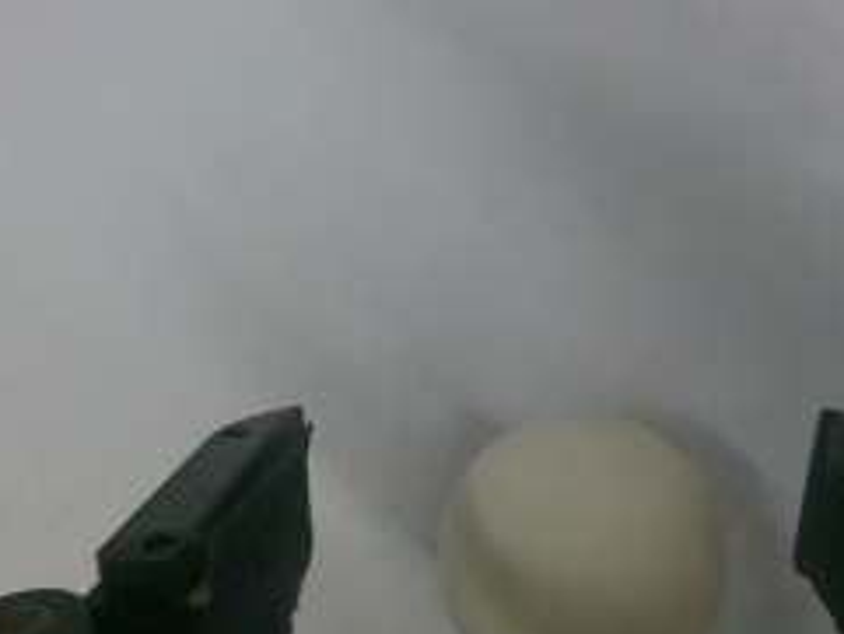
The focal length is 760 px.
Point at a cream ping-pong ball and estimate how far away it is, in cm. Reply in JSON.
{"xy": [579, 537], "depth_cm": 11.6}
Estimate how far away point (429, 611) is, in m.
0.133
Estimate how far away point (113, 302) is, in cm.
14.0
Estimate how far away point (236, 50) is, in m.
0.140
